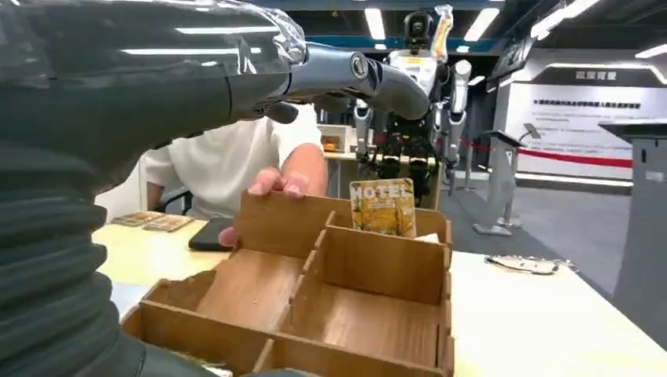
Let me know the depth of the spot at pixel [429, 77].
(1) 0.6 m
(2) 0.3 m
(3) 2.0 m
(4) 1.1 m
Answer: 3
Looking at this photo, what's the depth of the spot at pixel [403, 126]?
(1) 3.3 m
(2) 2.2 m
Answer: 2
What's the depth to the spot at pixel [436, 83]?
(1) 1.1 m
(2) 2.0 m
Answer: 2
depth from camera for the spot at pixel [414, 65]
(1) 2.0 m
(2) 1.2 m
Answer: 1
is the spot at pixel [285, 228] closer than 0.2 m to the camera
(1) No
(2) Yes
Answer: 1
Estimate the camera's range to the spot at pixel [406, 141].
(1) 1.1 m
(2) 8.3 m
(3) 2.2 m
(4) 4.3 m
Answer: 3
Distance of the spot at pixel [270, 199] from the lens?
(1) 0.2 m
(2) 0.3 m
(3) 0.1 m
Answer: 2
